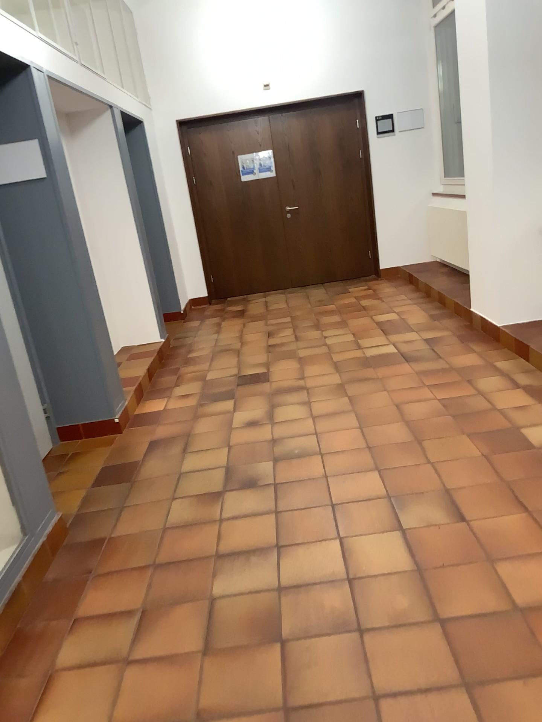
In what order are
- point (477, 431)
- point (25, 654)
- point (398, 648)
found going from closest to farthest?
point (398, 648) → point (25, 654) → point (477, 431)

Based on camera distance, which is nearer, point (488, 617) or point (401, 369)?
point (488, 617)

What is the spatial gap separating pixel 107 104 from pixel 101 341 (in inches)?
80.7

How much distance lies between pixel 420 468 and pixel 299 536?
2.35 ft

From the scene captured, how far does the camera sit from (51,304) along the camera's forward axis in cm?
360

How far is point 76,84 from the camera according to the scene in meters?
3.90

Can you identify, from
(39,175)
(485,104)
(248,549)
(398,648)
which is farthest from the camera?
(485,104)

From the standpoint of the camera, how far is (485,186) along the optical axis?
13.8 feet

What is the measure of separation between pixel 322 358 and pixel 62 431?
1.95 metres

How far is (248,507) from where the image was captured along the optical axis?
8.84ft

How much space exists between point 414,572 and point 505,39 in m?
3.52

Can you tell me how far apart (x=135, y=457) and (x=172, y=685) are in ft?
5.70

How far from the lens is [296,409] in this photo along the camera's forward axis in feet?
12.2

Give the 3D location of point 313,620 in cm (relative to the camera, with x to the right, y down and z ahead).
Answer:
(14, 87, 195)

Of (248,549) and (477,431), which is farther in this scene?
(477,431)

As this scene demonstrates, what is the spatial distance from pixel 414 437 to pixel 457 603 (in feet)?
4.08

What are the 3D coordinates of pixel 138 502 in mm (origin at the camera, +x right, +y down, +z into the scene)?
(-631, 716, 2881)

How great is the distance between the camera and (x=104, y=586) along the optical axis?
7.51 ft

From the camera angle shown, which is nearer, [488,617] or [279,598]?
[488,617]

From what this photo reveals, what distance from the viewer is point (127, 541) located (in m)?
2.56

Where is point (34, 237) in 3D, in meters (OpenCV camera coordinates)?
(-1.37, -0.68, 3.48)

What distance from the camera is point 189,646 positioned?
6.29ft

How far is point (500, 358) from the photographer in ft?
13.2
